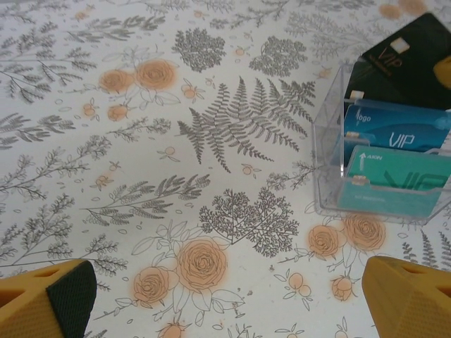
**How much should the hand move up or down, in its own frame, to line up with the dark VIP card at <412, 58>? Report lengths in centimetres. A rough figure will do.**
Move the gripper 6 centimetres up.

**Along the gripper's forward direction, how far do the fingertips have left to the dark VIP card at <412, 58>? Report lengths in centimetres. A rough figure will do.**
About 15 centimetres along the axis.

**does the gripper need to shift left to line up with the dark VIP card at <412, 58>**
No.

